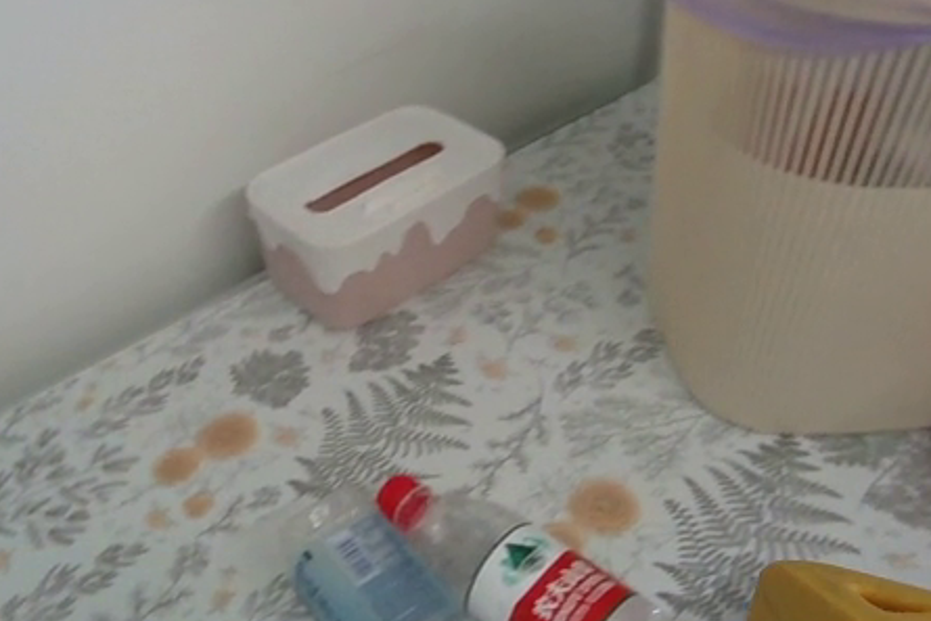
After swapping the red-labelled bottle at pixel column 561, row 601 with the blue-labelled bottle at pixel column 388, row 605, is the blue-labelled bottle at pixel column 388, row 605 on the right or left side of the red-labelled bottle at pixel column 561, row 601, as seen by the camera?
Answer:
right
If a box is put right beside the blue-labelled bottle at pixel column 388, row 605 on its left-hand side in the picture, is it horizontally closer to the red-labelled bottle at pixel column 561, row 601 than the blue-labelled bottle at pixel column 388, row 605 is?
Answer:
no
